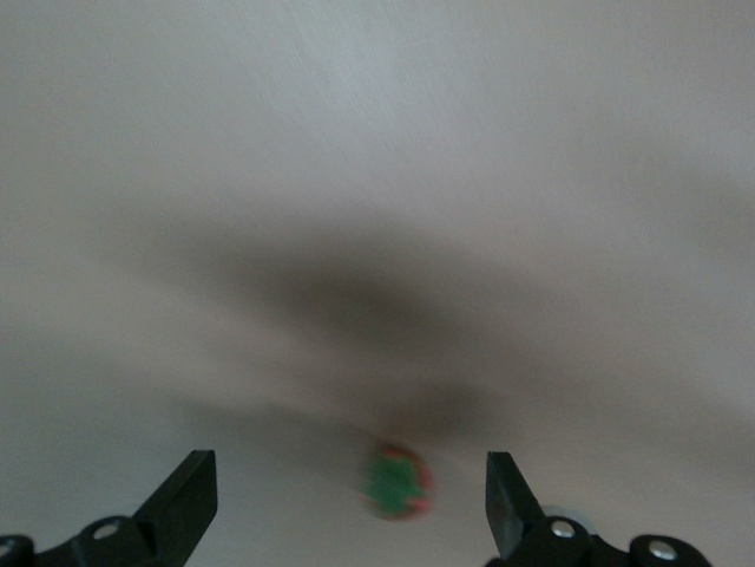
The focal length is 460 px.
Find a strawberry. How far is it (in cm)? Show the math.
Pixel: (398, 480)
Edges: (364, 479), (429, 485)
Size in pixels = sqrt((429 - 364)^2 + (485 - 479)^2) = 65 px
Actual size: about 3.3 cm
Depth = focal length * actual size / size in pixels = 460 * 3.3 / 65 = 23.4 cm
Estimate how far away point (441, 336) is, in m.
0.209
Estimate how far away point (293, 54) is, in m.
0.177
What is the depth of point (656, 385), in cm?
22.1
